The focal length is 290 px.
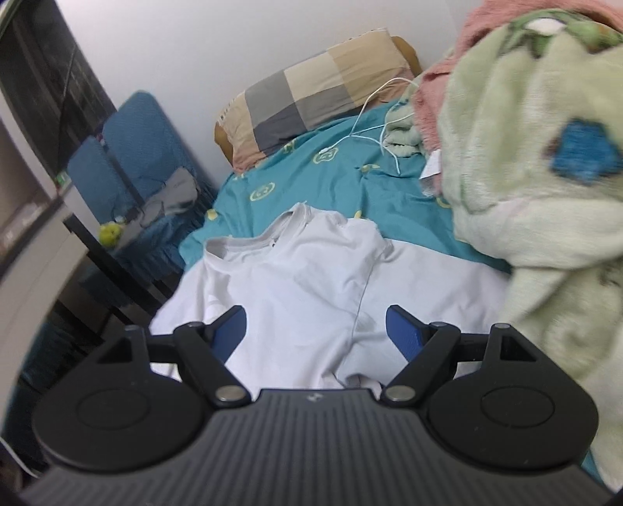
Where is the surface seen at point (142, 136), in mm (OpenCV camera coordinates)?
(-822, -500, 1121)

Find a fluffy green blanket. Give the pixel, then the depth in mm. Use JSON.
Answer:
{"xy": [537, 164], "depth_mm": 153}

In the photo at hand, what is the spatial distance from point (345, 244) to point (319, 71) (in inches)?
28.41

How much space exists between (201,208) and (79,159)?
0.84m

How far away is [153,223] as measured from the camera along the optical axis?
3.181 feet

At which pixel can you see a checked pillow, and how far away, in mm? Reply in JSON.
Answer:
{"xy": [312, 97], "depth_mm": 844}

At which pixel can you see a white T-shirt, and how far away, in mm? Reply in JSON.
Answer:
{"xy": [304, 280], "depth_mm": 370}

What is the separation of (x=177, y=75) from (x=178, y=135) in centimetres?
29.5

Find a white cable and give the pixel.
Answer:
(379, 130)

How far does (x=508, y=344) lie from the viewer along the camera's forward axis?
0.07m

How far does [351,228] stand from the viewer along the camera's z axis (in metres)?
0.42

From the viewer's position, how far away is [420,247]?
0.38 metres

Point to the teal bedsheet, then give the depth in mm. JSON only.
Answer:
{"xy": [331, 183], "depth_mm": 587}

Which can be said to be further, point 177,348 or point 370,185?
point 370,185

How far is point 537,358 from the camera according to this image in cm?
6.0

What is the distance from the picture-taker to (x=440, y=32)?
2.888ft

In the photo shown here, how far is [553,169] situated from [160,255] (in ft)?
4.00

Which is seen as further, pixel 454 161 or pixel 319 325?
pixel 319 325

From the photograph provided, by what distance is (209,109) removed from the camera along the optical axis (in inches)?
43.96

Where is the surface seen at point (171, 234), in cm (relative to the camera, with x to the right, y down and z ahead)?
(-54.0, -3.0, 98.5)

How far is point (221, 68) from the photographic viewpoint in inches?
39.48

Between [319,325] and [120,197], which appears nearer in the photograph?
[319,325]
